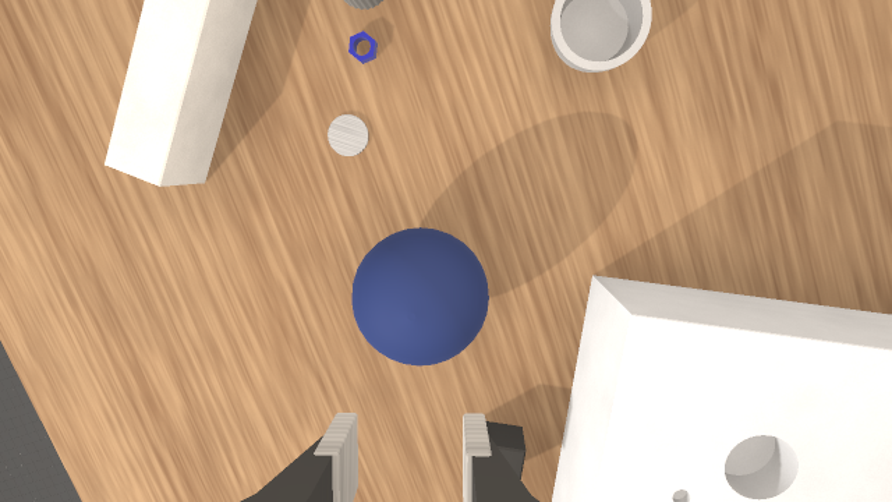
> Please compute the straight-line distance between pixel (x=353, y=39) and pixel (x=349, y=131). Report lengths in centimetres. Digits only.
4.5
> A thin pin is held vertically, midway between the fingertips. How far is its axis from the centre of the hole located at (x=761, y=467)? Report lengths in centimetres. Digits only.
14.6
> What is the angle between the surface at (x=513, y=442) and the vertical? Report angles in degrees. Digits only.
2
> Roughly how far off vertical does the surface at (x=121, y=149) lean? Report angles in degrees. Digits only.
90
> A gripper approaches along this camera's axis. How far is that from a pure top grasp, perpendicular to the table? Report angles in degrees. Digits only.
11
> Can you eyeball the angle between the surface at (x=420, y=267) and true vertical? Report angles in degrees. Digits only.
53
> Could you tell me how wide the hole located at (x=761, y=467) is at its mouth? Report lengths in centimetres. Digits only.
3.0
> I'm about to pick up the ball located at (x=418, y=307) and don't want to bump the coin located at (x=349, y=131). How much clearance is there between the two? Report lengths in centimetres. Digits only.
5.1
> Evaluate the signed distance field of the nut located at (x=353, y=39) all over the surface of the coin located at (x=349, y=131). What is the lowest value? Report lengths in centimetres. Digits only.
2.6
